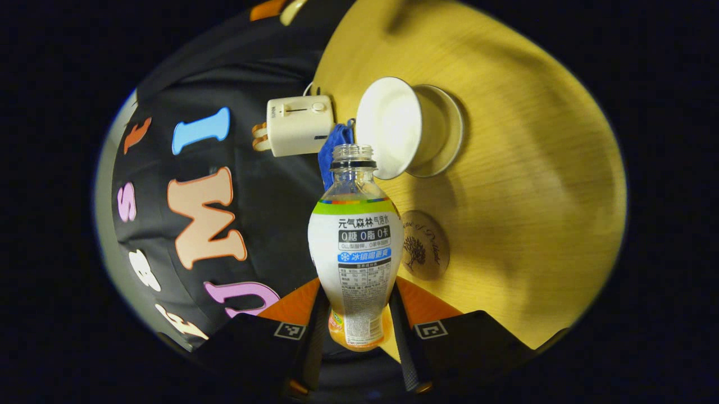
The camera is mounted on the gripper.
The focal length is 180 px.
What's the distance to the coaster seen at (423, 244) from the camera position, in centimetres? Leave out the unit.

18.1

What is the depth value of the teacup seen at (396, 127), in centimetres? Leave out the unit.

12.1

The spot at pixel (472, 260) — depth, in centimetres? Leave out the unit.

12.8

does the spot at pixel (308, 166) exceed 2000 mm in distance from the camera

no

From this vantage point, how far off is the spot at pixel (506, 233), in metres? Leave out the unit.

0.096

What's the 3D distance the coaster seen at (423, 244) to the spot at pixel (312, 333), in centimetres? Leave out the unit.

15.0

